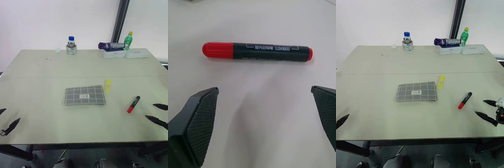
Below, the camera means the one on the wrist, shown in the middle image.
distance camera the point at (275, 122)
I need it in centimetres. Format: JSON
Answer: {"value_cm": 11.7}
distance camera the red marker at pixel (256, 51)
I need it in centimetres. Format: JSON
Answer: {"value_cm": 14.4}
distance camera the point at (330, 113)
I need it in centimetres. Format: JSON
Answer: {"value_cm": 7.7}
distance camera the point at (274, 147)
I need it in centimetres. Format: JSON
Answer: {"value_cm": 10.6}
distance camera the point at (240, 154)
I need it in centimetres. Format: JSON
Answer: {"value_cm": 10.1}
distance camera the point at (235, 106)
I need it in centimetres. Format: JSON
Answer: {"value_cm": 11.9}
